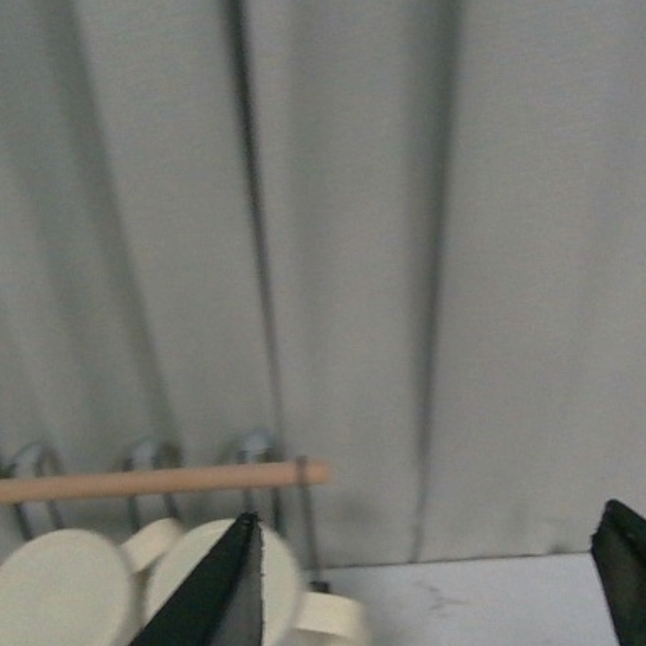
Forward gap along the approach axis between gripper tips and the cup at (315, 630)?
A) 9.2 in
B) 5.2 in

B

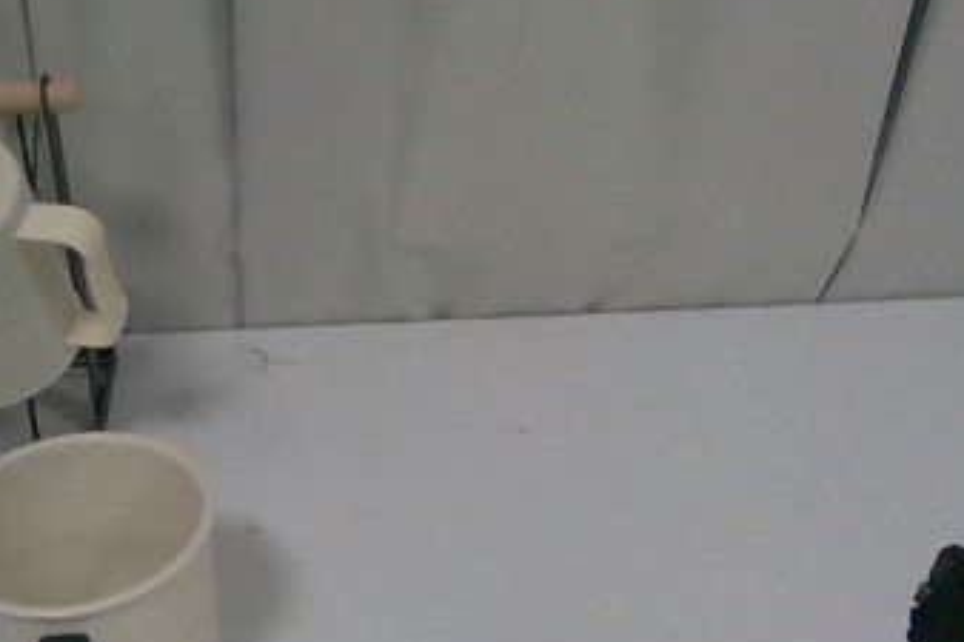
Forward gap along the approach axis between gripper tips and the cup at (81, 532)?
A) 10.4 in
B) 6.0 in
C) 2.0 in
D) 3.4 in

A

